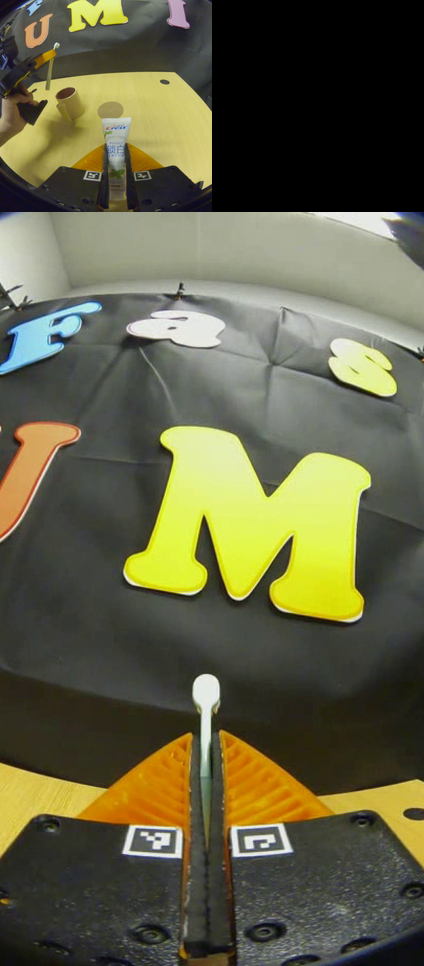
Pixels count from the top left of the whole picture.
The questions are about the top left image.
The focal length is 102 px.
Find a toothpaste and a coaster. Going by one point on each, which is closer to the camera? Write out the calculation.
Toothpaste: at (116, 142), depth ≈ 13.6 cm
Coaster: at (110, 109), depth ≈ 36.7 cm
Comparison: 13.6 < 36.7
Closer to the camera: toothpaste
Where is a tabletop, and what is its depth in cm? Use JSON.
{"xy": [168, 126], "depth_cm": 28.7}
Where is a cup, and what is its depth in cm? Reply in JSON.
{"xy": [69, 103], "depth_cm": 29.2}
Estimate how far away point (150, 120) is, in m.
0.316
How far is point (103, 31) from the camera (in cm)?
42.9
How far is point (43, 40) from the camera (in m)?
0.426
